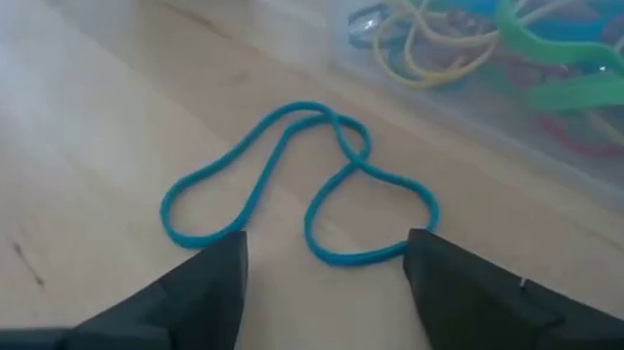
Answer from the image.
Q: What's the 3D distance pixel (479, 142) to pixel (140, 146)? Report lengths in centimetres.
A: About 12.6 centimetres
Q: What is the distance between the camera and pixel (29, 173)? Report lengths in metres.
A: About 0.144 metres
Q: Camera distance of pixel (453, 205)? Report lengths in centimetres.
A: About 12.5 centimetres
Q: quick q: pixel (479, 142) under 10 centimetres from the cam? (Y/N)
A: N
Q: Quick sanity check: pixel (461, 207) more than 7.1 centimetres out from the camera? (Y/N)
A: Y
